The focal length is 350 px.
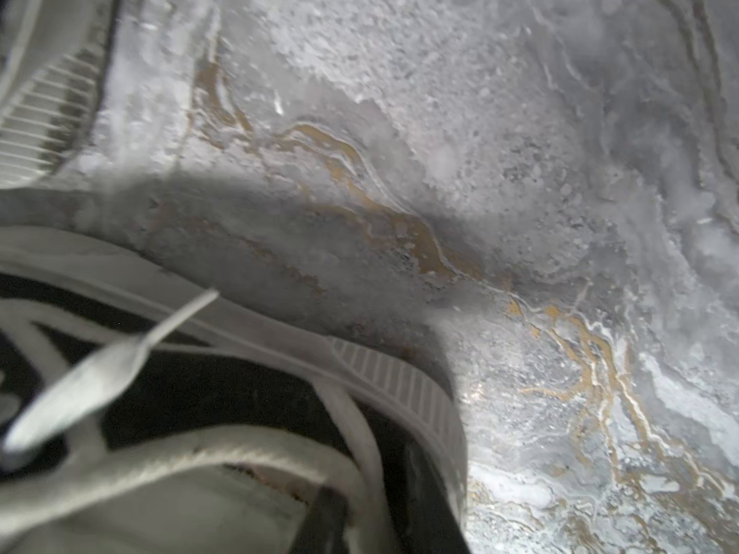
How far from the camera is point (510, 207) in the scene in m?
0.134

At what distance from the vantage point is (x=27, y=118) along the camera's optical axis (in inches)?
5.07

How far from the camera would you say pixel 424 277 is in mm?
142

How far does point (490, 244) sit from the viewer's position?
137 millimetres

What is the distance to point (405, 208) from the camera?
13.8 cm

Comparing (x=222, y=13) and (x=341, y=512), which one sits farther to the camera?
(x=222, y=13)

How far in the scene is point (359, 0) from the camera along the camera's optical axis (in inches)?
4.90

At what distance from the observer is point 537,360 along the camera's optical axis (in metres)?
0.145

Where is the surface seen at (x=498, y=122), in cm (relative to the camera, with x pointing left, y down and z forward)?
(-4.8, -5.4, 12.8)

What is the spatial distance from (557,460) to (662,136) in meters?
0.129

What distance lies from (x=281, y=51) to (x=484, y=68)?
75 millimetres

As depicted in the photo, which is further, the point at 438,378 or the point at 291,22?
the point at 438,378

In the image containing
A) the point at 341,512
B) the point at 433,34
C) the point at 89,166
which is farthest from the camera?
the point at 89,166

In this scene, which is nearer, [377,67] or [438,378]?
[377,67]

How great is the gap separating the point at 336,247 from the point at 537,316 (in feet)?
0.283

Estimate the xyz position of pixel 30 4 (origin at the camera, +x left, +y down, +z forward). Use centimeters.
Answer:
(10.0, -7.5, 10.5)

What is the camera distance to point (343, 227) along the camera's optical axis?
14.2 centimetres

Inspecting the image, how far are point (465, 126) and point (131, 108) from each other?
13.1 centimetres

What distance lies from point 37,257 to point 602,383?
8.67 inches

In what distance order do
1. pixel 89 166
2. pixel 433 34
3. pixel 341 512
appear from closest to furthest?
pixel 341 512 → pixel 433 34 → pixel 89 166

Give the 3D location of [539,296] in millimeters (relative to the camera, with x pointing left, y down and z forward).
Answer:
(-69, 7, 139)

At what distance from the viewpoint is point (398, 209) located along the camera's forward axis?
138mm

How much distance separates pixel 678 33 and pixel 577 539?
0.648ft
